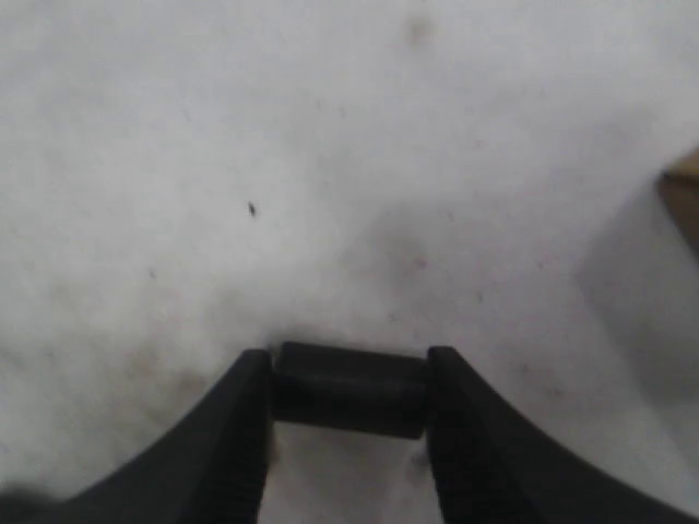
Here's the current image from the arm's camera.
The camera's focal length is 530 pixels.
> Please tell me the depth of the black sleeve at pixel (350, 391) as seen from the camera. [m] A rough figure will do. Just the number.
0.12
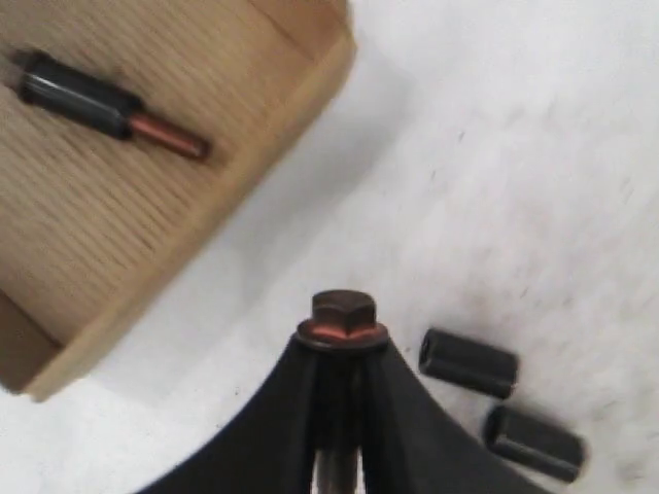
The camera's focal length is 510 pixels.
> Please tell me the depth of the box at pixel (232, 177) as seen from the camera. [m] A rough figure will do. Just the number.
0.18
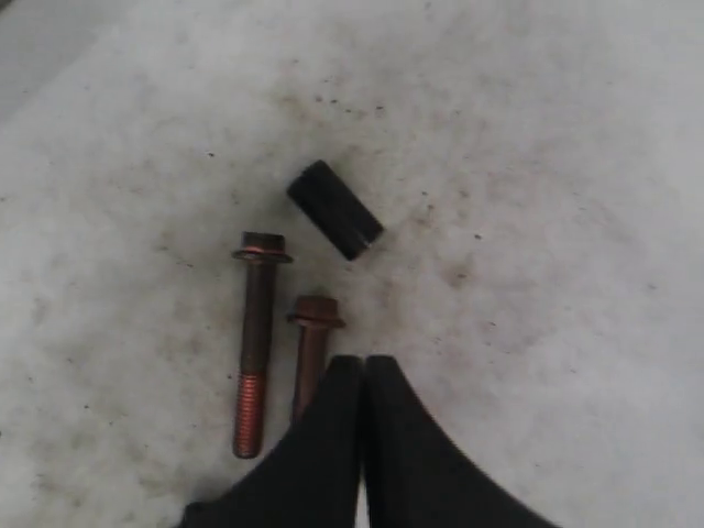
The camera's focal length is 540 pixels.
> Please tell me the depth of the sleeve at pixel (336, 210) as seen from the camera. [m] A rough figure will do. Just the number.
0.19
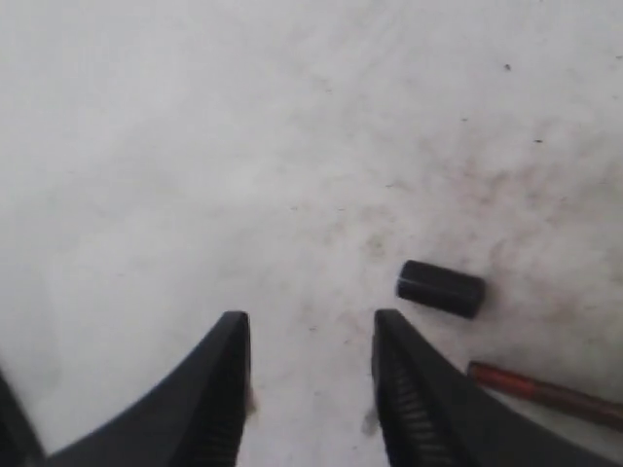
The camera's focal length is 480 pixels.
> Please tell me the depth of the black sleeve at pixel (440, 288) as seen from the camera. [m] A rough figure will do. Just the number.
0.20
